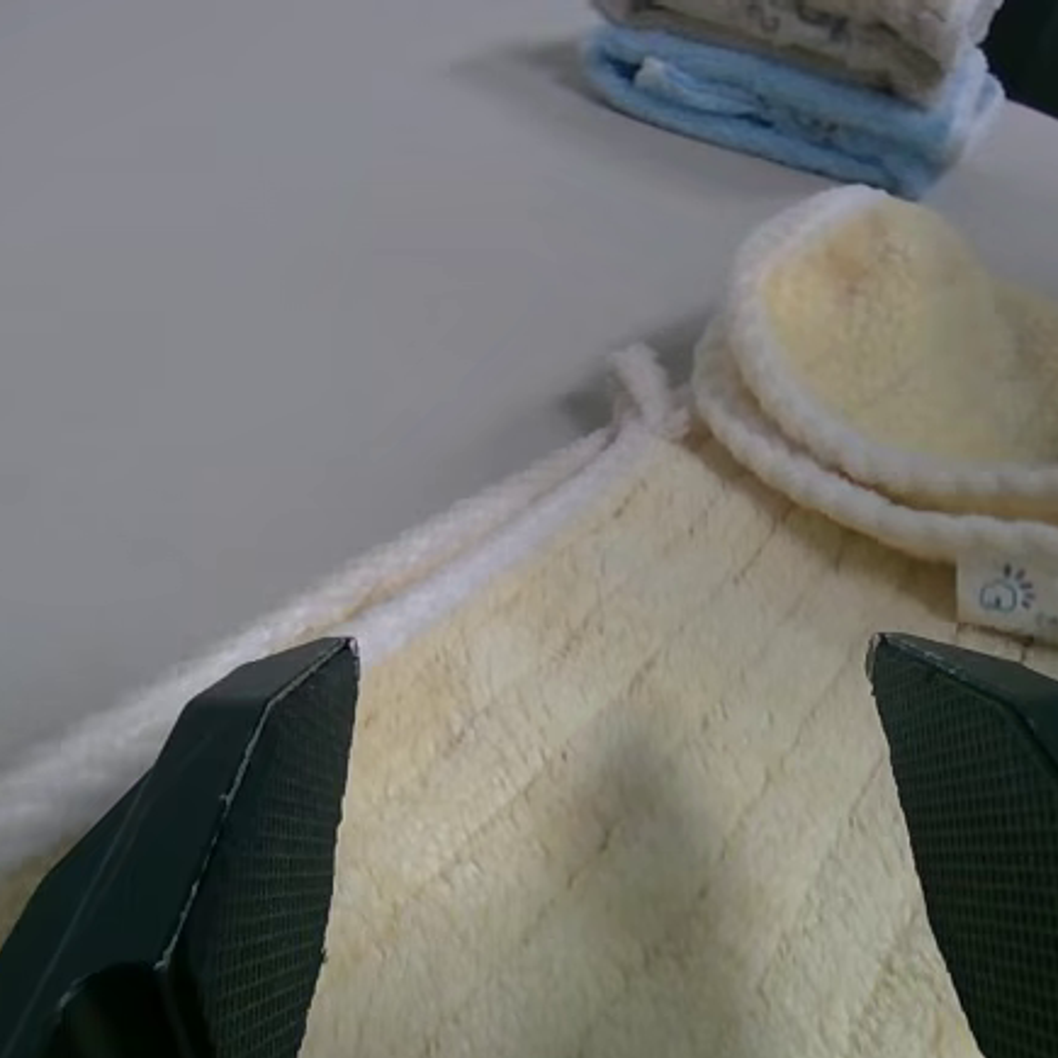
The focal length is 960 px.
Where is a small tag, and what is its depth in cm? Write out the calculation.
Location: (1022, 597)
Endpoints: (1027, 638), (1039, 561)
Span in pixels = √((1039 − 1027)² + (638 − 561)²) = 78 px
True span ≈ 1.4 cm
Depth = focal length × true span / span in pixels = 960 × 1.4 / 78 = 17.2 cm
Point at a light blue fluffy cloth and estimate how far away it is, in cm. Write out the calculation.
Location: (789, 115)
Endpoints: (612, 102), (986, 128)
Span in pixels = √((986 − 612)² + (128 − 102)²) = 375 px
True span ≈ 15.7 cm
Depth = focal length × true span / span in pixels = 960 × 15.7 / 375 = 40.2 cm
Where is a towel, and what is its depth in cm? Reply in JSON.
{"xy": [903, 47], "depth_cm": 35.1}
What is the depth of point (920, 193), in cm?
38.9
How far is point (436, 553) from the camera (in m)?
0.163
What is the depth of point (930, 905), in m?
0.093
